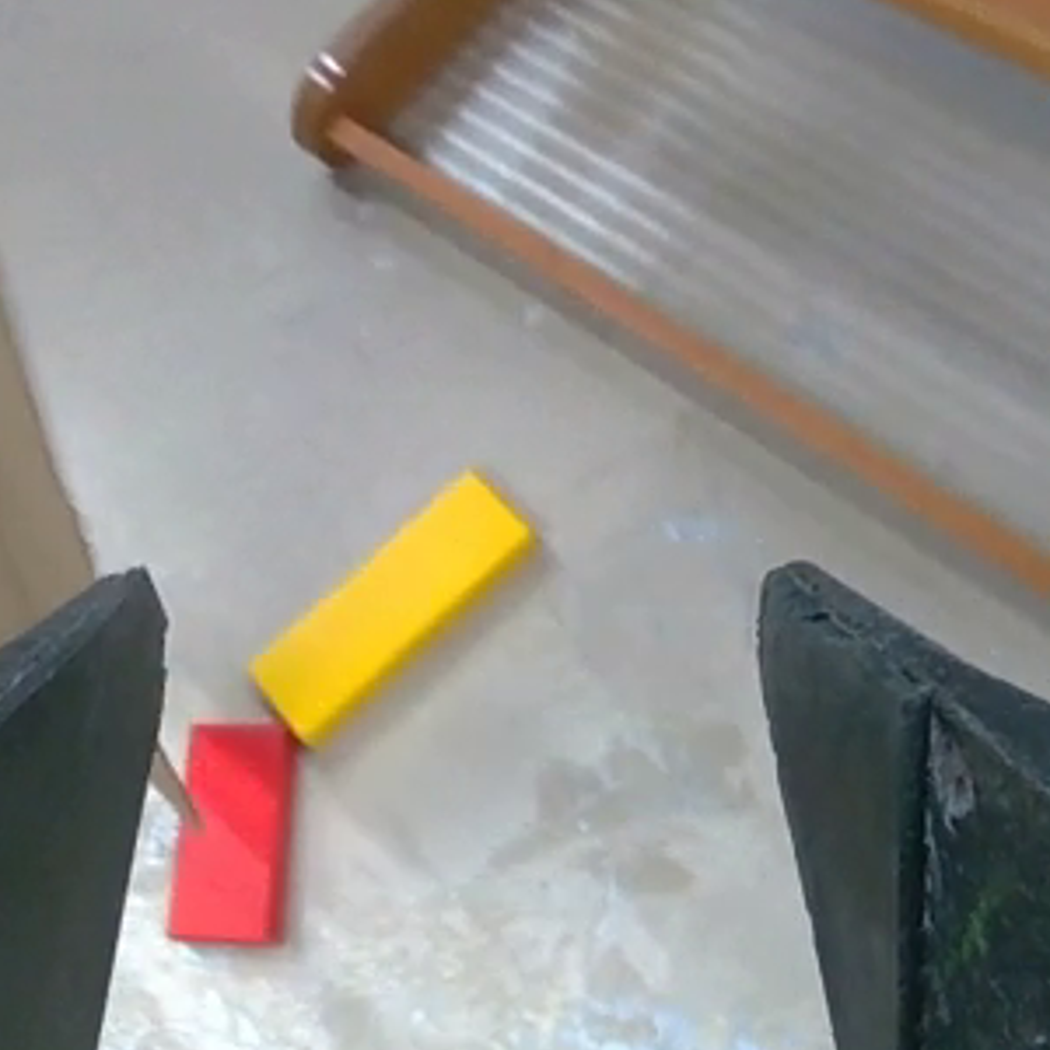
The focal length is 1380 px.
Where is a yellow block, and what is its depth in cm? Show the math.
Pixel: (467, 537)
Opposite edges: (278, 710), (504, 500)
Size in the image = sqrt((504 - 278)**2 + (710 - 500)**2) = 309 px
True size ~ 8.7 cm
Distance from the camera = focal length * true size / size in the image = 1380 * 8.7 / 309 = 38.9 cm
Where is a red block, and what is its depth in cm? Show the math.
Pixel: (232, 866)
Opposite edges: (224, 941), (241, 725)
Size in the image = sqrt((241 - 224)**2 + (941 - 725)**2) = 217 px
True size ~ 5.7 cm
Distance from the camera = focal length * true size / size in the image = 1380 * 5.7 / 217 = 36.2 cm
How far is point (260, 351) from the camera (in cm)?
44.8
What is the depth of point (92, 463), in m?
0.442
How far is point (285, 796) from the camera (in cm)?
38.0
